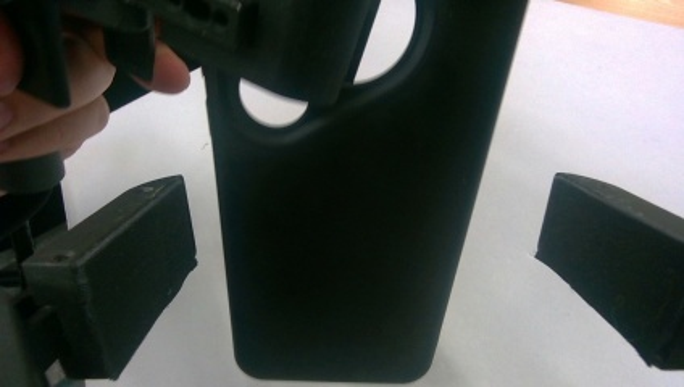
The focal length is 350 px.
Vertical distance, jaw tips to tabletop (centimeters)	10
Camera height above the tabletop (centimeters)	19
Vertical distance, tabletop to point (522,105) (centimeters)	0
